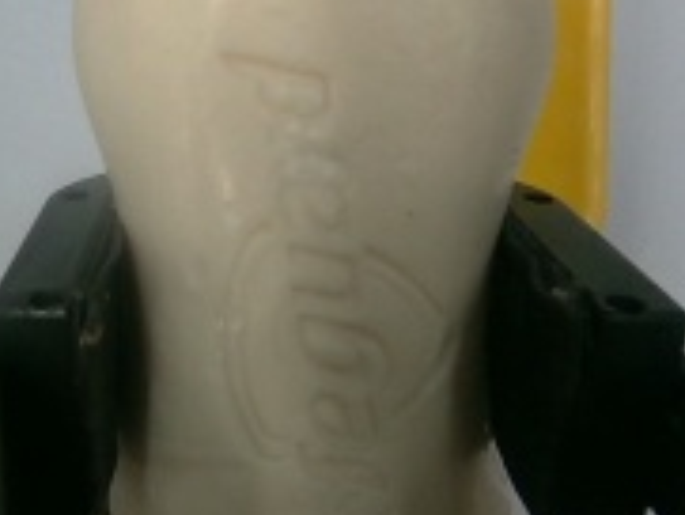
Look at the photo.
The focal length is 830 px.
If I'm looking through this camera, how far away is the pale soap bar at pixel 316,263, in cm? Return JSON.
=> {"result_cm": 6.9}
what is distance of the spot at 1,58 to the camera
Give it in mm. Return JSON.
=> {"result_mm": 207}
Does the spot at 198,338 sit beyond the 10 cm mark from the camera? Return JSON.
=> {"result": false}
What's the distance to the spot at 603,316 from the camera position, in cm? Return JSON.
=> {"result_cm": 7.3}
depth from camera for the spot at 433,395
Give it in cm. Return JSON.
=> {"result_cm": 7.5}
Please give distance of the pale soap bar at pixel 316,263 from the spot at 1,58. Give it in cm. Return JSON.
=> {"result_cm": 17.2}
